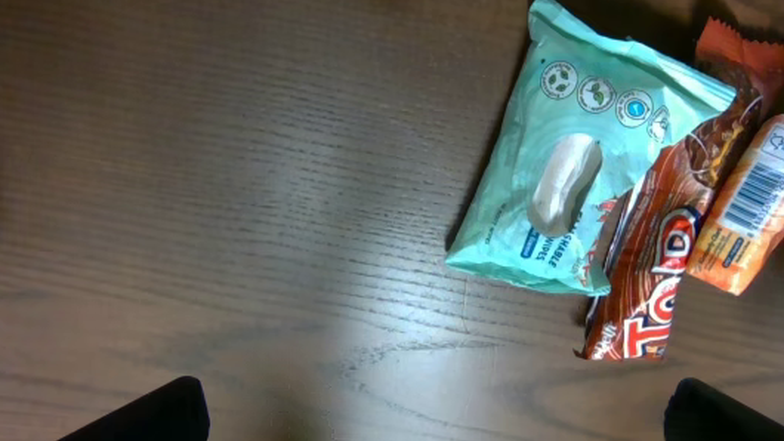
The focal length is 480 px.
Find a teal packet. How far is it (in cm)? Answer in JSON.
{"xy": [611, 101], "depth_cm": 17.9}
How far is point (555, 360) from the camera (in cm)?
28.9
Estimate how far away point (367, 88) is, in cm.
21.0
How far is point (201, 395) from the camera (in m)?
0.095
